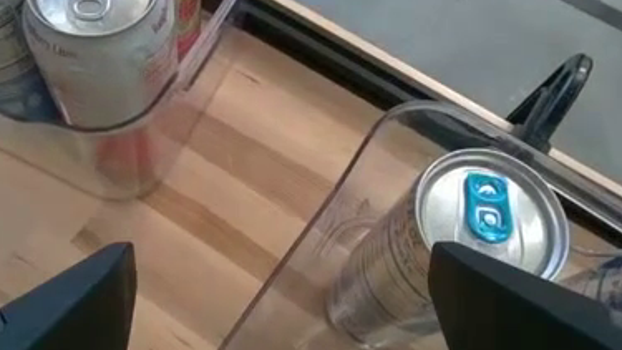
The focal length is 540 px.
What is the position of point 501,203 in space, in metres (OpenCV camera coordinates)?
(0.063, 0.009, 0.191)

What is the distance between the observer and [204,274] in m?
0.30

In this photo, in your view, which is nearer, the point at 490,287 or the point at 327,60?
the point at 490,287

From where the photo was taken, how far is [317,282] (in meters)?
0.31

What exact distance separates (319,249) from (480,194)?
139 millimetres

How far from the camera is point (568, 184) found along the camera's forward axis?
350 mm

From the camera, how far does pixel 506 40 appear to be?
1.58 m

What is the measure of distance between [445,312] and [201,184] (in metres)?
0.23

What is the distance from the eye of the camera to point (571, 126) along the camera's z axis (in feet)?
4.89

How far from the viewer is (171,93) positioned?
0.769 feet

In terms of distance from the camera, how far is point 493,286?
0.290 ft

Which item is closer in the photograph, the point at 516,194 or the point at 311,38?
the point at 516,194

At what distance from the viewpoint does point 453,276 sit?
0.10m

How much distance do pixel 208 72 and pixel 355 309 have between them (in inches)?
7.24

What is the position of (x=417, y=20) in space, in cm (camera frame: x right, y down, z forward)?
(29.0, -43.1, 155.3)

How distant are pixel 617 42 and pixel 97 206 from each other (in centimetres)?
172.4

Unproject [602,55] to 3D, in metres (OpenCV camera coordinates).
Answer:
(0.809, -0.336, 1.621)

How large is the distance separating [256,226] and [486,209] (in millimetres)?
155

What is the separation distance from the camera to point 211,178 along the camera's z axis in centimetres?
32.1

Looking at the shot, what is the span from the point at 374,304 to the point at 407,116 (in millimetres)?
161

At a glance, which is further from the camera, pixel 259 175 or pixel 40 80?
pixel 259 175

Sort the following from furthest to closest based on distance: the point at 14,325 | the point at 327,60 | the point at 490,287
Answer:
the point at 327,60
the point at 490,287
the point at 14,325

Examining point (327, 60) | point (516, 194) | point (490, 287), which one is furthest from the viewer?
point (327, 60)
